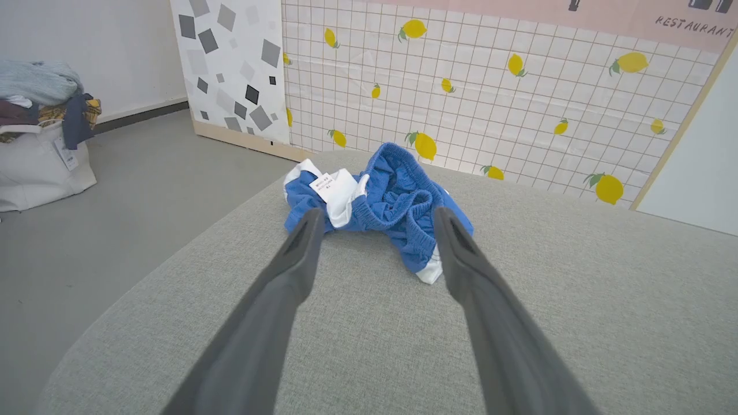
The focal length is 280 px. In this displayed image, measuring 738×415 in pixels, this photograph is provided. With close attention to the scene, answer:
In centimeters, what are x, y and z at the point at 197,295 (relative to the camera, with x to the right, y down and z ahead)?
(-15.3, 9.0, 25.6)

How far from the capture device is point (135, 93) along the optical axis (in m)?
1.49

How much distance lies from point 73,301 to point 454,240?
3.125 ft

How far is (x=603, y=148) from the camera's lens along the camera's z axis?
0.82 m

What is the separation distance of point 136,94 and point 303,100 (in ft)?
3.50

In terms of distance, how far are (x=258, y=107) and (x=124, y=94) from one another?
84.2cm

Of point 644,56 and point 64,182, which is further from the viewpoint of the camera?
point 64,182

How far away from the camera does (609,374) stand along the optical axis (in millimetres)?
206

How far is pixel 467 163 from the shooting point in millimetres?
992

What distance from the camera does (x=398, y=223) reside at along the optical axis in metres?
0.30

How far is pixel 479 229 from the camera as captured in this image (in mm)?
346

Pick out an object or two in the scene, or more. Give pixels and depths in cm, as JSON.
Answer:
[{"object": "gathered waistband", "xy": [398, 166], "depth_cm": 33.5}, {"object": "small white label", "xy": [323, 184], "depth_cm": 30.2}]

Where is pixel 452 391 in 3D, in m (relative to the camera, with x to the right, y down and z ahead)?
(0.061, 0.138, 0.197)

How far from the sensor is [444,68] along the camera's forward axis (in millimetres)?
880

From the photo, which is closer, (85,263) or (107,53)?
(85,263)

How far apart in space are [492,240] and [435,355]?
16.0cm

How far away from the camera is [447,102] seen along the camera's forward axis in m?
0.93

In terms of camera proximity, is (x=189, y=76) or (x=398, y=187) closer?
(x=398, y=187)
